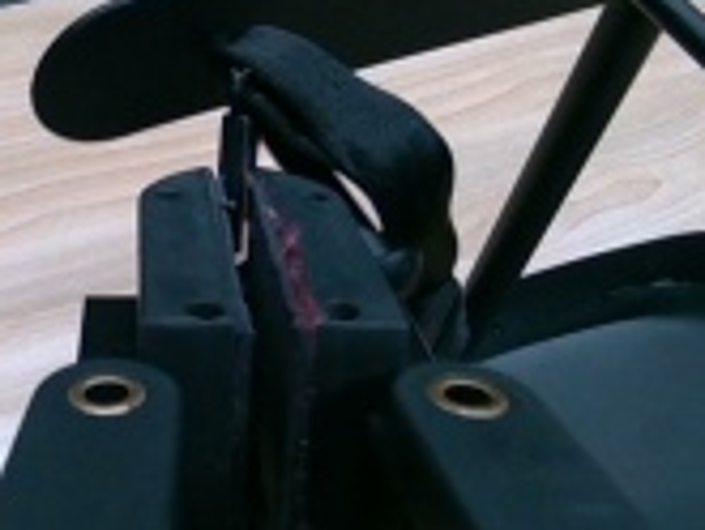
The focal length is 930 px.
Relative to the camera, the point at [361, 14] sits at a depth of 12.8 centimeters.
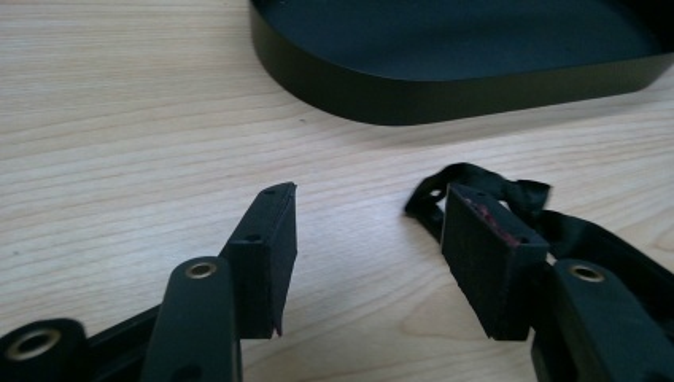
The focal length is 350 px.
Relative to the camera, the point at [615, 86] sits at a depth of 20.3 centimeters.
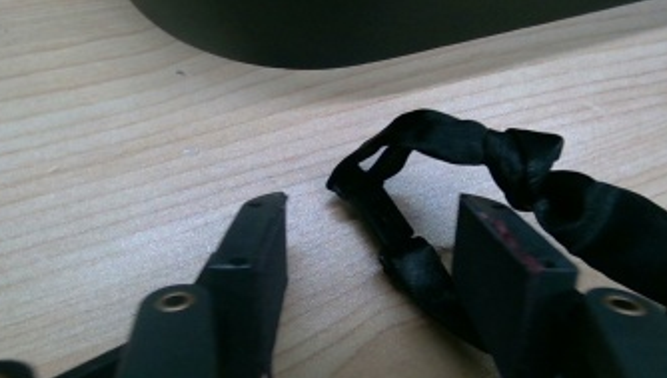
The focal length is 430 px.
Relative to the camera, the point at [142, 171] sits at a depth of 12.0 centimeters.
